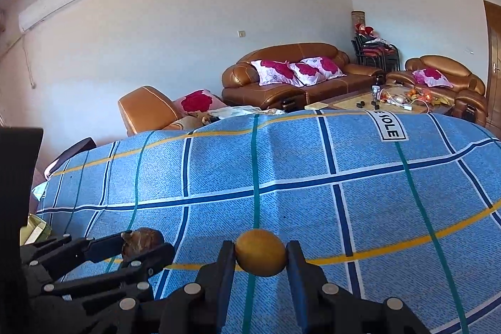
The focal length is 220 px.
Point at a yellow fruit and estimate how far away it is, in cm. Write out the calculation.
Location: (260, 257)
Edges: (235, 252), (286, 252)
Size in pixels = 286 - 235 = 51 px
Actual size ≈ 2.6 cm
Distance from the camera = focal length * actual size / size in pixels = 220 * 2.6 / 51 = 11.2 cm
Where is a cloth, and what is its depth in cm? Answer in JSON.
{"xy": [362, 202], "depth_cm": 18.2}
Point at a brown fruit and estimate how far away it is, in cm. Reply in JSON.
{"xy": [144, 239], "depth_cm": 15.2}
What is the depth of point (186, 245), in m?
0.194
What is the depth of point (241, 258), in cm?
10.8
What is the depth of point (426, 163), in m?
0.179
